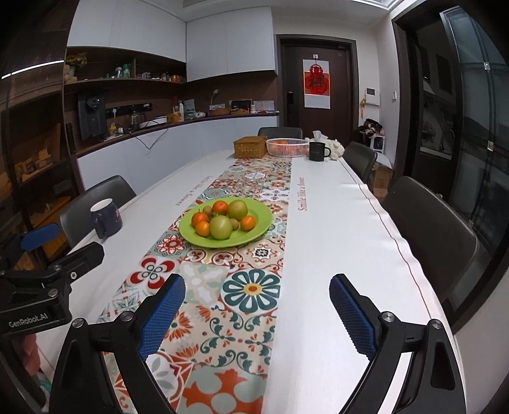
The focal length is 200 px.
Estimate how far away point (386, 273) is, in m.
0.30
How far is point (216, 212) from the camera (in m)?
0.46
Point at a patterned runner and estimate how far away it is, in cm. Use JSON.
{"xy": [211, 362], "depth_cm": 19.2}
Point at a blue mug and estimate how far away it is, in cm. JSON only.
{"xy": [107, 217], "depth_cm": 41.8}
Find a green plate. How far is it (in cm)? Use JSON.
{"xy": [257, 209], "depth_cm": 49.8}
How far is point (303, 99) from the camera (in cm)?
210.0
